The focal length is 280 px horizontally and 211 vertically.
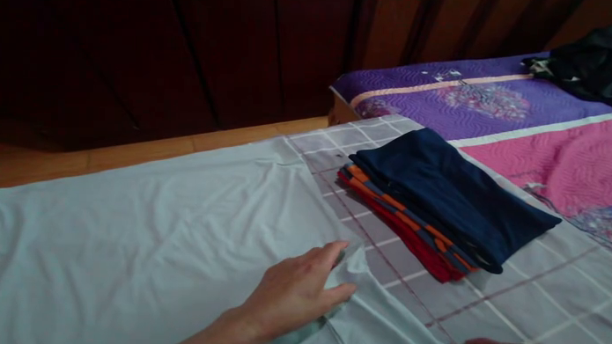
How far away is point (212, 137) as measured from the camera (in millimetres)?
1639

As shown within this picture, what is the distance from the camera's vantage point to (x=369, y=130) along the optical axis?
21.78 inches

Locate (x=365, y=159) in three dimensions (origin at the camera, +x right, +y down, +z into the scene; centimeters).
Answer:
(8.9, -2.4, 40.7)

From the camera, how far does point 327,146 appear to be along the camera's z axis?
509mm

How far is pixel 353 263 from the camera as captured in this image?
317 mm

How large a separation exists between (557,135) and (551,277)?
818 mm

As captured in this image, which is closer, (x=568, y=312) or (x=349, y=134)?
(x=568, y=312)

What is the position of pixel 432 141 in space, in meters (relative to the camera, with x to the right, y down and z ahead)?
(0.205, -0.065, 0.434)

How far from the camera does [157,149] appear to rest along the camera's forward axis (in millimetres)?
1586

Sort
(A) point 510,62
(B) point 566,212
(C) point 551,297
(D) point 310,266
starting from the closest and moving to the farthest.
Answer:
(D) point 310,266 < (C) point 551,297 < (B) point 566,212 < (A) point 510,62

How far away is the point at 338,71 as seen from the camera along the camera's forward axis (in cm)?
150.4

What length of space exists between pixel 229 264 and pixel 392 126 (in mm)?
449

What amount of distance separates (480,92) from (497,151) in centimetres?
42.6

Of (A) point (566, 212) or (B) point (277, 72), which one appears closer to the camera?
(A) point (566, 212)

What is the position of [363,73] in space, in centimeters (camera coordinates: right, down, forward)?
(23.7, -52.7, 112.3)

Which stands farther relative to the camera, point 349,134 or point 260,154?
point 349,134

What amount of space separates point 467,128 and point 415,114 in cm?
17.9

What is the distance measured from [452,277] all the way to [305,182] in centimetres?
26.1

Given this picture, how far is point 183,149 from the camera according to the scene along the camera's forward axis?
1.565 m

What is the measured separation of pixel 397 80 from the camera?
1083mm

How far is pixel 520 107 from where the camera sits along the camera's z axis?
3.159 ft

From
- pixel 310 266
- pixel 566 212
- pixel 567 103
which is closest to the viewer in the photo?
pixel 310 266

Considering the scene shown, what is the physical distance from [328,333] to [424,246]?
168mm
